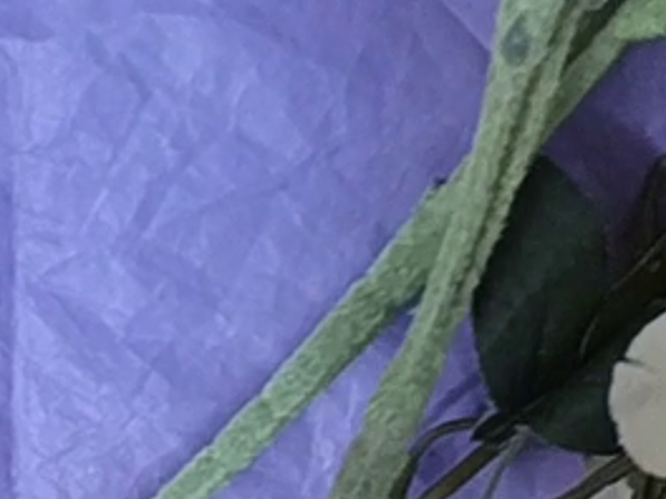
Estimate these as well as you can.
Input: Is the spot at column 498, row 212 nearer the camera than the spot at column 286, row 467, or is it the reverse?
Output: the spot at column 498, row 212
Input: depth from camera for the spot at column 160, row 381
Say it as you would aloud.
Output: fourteen centimetres
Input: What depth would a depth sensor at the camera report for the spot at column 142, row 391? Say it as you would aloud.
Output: fourteen centimetres
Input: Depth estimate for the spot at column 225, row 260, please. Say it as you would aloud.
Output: thirteen centimetres
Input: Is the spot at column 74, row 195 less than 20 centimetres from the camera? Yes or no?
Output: yes
